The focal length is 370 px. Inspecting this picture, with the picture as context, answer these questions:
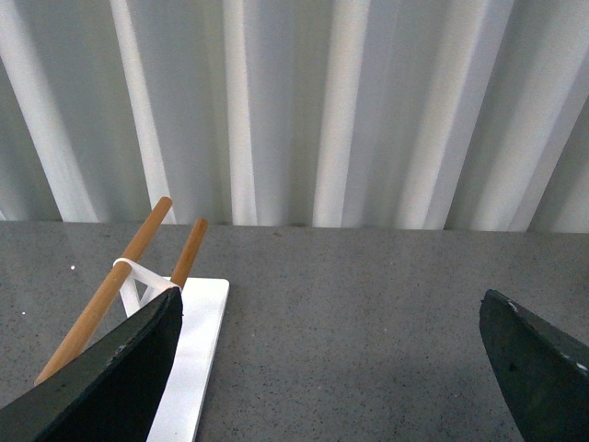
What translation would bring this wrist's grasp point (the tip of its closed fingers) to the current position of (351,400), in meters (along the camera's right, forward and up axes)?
(0.049, 0.270, -0.155)

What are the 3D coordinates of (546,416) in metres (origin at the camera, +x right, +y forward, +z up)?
(0.054, 0.077, -0.040)

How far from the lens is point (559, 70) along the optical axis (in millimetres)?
516

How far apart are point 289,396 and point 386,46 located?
464 millimetres

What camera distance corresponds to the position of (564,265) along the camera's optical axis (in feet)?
1.938

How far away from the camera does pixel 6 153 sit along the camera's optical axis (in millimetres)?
602

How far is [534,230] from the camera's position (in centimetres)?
71.4

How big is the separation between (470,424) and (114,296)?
0.352m

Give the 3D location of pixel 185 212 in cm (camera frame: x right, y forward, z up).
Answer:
(-19.3, 65.0, 2.6)

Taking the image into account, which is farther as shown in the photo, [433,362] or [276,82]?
[276,82]

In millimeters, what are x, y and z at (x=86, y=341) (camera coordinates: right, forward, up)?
(-148, 260, -82)

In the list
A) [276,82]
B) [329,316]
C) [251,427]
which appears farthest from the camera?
[276,82]

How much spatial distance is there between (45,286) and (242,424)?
34.8 cm

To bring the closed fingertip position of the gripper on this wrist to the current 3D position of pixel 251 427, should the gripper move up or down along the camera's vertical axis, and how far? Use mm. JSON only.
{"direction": "down", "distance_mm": 168}

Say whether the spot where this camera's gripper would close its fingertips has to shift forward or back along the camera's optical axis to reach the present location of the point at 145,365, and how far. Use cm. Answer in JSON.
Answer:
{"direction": "back", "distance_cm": 2.2}

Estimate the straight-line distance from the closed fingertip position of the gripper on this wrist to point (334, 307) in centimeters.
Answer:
39.7

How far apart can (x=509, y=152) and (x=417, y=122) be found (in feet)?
0.549

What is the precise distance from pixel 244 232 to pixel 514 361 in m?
0.573

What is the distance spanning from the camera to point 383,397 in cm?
37.7

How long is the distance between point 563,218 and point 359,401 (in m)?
0.577

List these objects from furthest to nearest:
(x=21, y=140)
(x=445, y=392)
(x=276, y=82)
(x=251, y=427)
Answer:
1. (x=21, y=140)
2. (x=276, y=82)
3. (x=445, y=392)
4. (x=251, y=427)

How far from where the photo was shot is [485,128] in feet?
1.961

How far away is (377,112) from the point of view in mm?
560

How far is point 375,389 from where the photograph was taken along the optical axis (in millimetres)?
383

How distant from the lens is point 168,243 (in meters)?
0.603

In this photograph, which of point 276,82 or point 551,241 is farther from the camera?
point 551,241

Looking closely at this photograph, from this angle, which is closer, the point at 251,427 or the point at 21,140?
the point at 251,427
